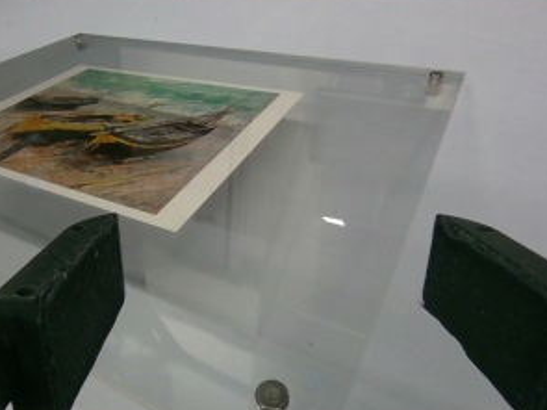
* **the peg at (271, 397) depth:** 7 cm
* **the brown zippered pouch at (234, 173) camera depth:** not in this picture
